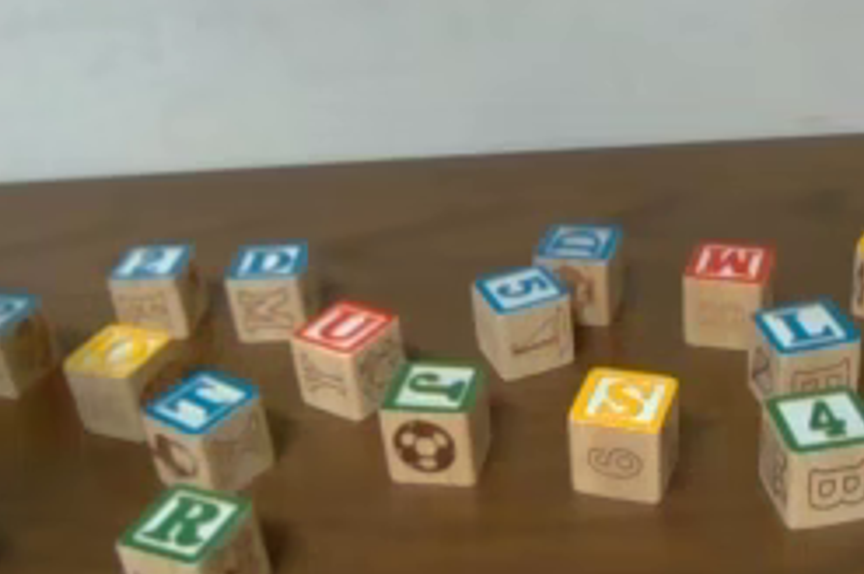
Sweeping the cube at (627, 400) away from the block at (194, 551) means moving it which way in the image, right or left?
[A] right
[B] left
Answer: A
If a flashlight at the cube at (627, 400) were aimed straight at the block at (194, 551), which way across the photo would its beam point, left or right?
[A] left
[B] right
Answer: A
